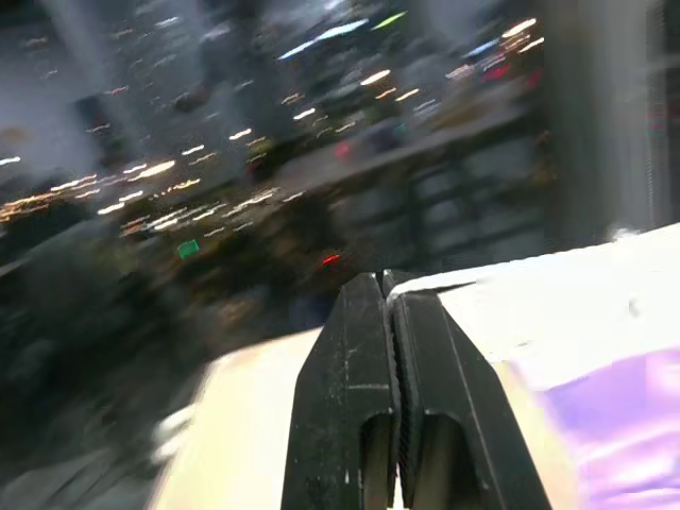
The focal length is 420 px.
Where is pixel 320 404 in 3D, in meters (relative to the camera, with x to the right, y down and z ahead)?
(-0.003, 0.022, 0.063)

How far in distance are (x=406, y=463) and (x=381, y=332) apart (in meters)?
0.02

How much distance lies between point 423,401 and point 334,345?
0.060 feet

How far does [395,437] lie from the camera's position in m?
0.06

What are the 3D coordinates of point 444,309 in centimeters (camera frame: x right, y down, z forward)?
(1.9, 1.0, 7.8)

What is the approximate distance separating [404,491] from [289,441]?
0.03m

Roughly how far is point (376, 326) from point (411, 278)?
0.057ft

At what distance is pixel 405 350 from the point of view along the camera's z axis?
0.07 meters

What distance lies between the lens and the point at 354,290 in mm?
87

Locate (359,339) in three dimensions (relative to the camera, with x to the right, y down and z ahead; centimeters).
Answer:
(0.3, 1.4, 7.3)

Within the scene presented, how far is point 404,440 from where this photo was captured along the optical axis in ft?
0.21

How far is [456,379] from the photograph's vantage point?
6.5 centimetres

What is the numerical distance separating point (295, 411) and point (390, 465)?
0.056ft

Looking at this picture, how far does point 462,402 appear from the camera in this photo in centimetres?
6.2

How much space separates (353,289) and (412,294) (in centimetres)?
1.3

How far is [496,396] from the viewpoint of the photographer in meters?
0.06

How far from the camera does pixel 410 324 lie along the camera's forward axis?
75 mm

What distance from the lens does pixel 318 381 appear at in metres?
0.07
